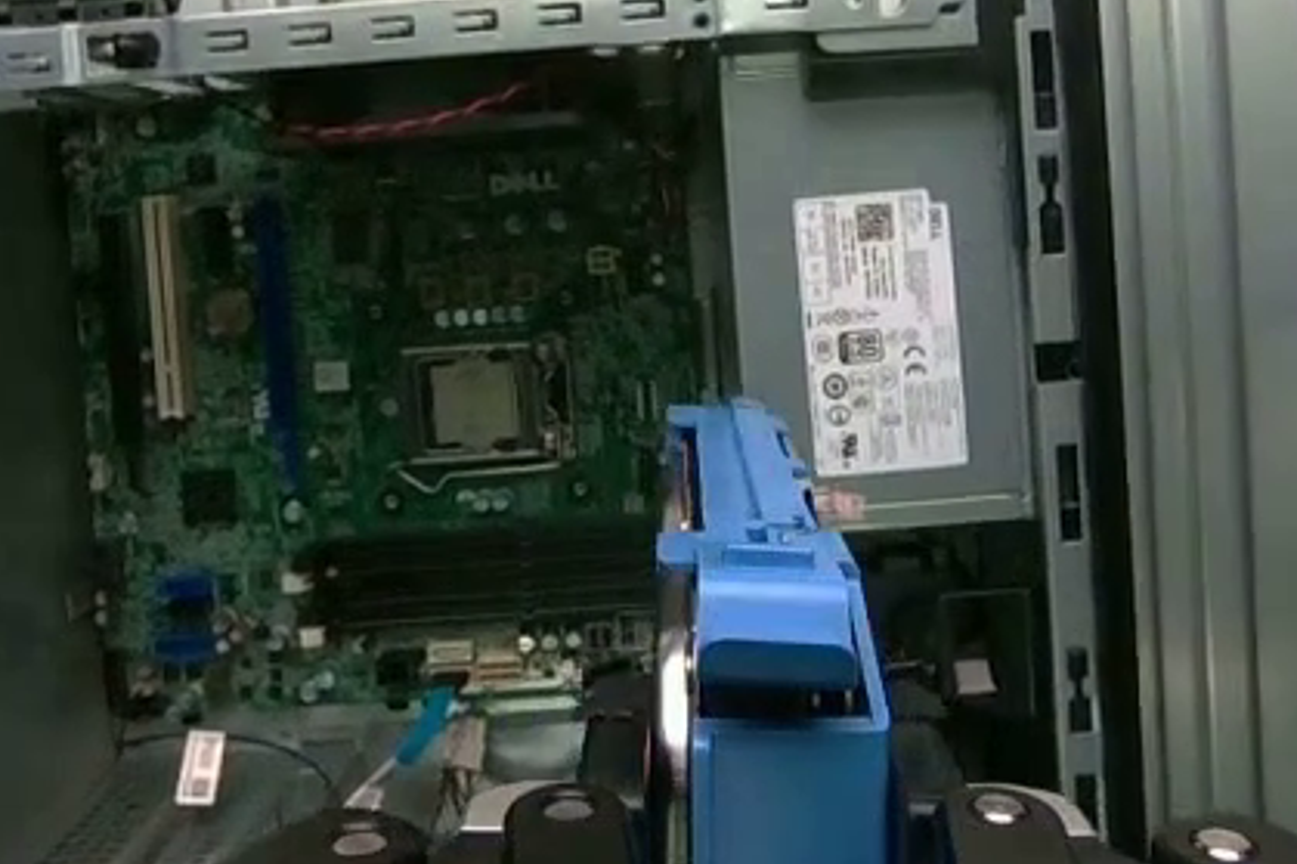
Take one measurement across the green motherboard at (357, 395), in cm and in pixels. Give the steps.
True span ~ 24.1 cm
Edges: (89, 414), (698, 373)
Apparent span = sqrt((698 - 89)**2 + (414 - 373)**2) = 610 px
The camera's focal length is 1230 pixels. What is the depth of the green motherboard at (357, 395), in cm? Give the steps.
Distance from the camera = focal length * true span / apparent span = 1230 * 24.1 / 610 = 48.6 cm
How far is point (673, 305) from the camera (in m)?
0.48
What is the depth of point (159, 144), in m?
0.48
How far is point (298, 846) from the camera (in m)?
0.10
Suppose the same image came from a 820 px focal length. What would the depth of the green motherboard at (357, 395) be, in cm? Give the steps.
Distance from the camera = focal length * true span / apparent span = 820 * 24.1 / 610 = 32.4 cm
